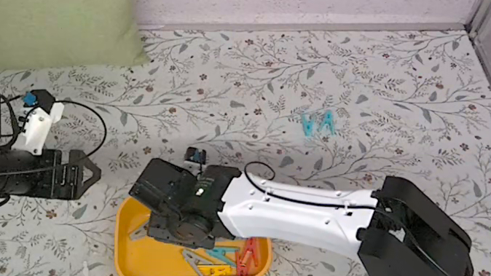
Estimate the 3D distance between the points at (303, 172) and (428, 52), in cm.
44.2
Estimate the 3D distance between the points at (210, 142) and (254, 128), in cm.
9.3
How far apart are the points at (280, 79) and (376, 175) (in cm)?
27.7
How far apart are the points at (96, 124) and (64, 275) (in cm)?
29.9
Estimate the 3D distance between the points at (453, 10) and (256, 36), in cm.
46.3
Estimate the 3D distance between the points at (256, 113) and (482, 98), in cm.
47.3
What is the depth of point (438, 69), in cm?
117.2
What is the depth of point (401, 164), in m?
1.02
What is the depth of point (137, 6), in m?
1.26
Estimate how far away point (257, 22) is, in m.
1.29
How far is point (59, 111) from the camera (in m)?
0.78
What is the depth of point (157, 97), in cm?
112.1
